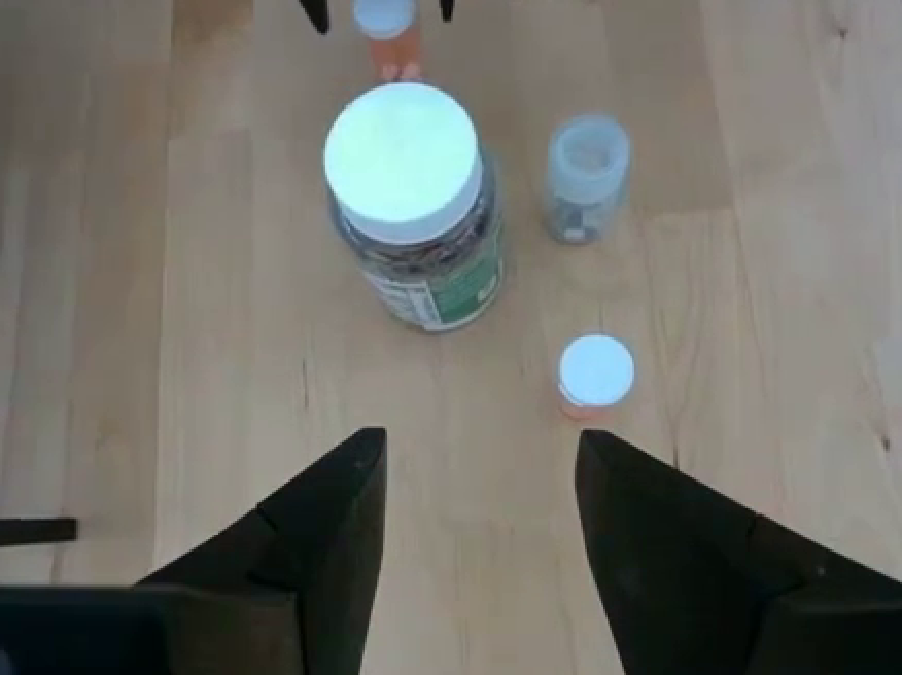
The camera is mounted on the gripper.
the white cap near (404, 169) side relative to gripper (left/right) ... Left.
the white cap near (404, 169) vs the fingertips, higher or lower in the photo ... Higher.
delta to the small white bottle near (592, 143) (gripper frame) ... Right 57 mm; up 44 mm; forward 180 mm.
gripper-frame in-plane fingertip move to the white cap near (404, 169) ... Left 16 mm; up 38 mm.
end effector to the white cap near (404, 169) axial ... 120 mm.
